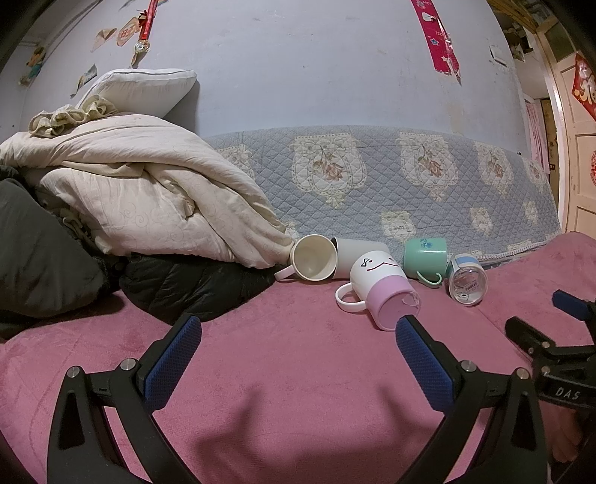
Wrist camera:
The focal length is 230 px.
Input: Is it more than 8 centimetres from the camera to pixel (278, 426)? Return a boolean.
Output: True
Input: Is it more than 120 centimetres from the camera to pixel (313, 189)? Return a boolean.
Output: False
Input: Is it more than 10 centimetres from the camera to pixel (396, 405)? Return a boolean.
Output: True
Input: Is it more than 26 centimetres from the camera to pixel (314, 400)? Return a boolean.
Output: False
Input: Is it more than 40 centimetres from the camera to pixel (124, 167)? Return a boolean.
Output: False
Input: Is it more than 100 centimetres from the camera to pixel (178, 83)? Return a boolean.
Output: False
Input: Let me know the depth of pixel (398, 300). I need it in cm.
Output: 24.7 centimetres, roughly.
